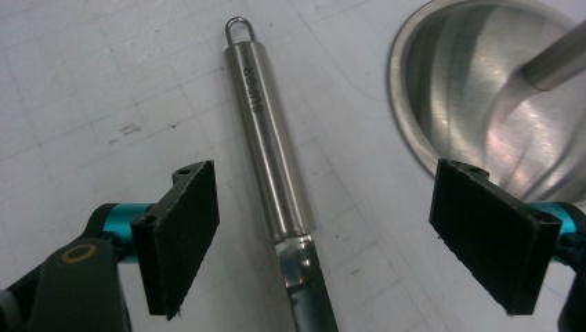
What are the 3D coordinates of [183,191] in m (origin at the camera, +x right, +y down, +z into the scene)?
(-0.028, 0.007, 0.076)

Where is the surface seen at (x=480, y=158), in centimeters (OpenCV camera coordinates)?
(9.7, -0.4, 15.4)

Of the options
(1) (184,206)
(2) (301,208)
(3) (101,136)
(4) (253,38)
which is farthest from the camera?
(4) (253,38)

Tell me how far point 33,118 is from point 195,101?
7.8cm

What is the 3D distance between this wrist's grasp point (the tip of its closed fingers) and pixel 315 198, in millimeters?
35

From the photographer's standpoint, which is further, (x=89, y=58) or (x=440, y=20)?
(x=440, y=20)

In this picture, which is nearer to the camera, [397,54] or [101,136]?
[101,136]

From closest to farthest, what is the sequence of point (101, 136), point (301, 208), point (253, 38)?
point (301, 208)
point (101, 136)
point (253, 38)

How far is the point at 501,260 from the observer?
0.233ft

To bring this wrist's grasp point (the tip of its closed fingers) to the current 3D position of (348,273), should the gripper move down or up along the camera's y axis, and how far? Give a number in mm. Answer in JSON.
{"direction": "down", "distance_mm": 43}

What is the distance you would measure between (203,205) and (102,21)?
0.143 meters

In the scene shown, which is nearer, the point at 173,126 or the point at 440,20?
the point at 173,126

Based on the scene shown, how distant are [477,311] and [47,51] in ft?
0.818

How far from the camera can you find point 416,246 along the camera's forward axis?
0.143 metres

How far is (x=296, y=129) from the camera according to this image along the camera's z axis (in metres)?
0.156

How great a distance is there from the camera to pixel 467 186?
0.082 metres

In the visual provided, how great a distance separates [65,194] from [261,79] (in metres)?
0.105

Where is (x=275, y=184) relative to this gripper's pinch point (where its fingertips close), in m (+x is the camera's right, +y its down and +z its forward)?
(-0.016, 0.002, 0.016)

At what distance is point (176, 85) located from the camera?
15.7cm

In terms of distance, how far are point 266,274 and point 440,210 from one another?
0.257 ft

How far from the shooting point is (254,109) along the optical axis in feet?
0.462

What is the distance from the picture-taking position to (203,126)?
0.152m

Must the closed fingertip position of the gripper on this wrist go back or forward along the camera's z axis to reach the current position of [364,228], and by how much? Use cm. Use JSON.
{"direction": "forward", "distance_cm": 3.1}

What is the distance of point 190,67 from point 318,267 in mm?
121

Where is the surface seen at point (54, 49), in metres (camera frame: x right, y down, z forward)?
(-0.126, -0.062, 0.158)

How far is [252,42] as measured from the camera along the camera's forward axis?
0.500 ft

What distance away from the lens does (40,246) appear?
0.427 ft
